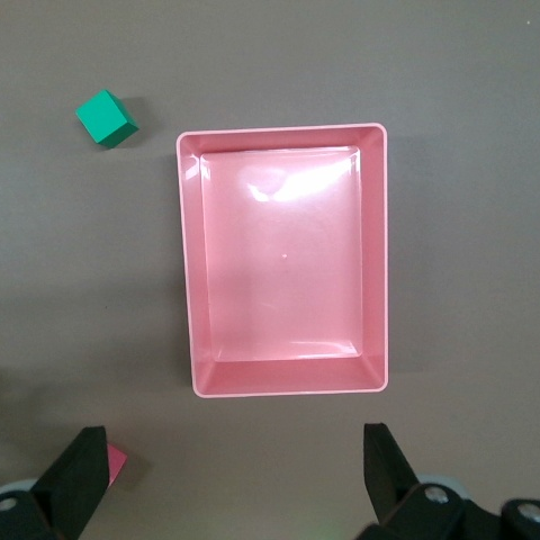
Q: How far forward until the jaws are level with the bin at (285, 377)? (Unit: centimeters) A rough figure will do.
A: Close to 41 cm.
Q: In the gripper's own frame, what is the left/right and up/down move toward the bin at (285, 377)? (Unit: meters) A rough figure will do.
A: It's 0.04 m right and 0.13 m down.
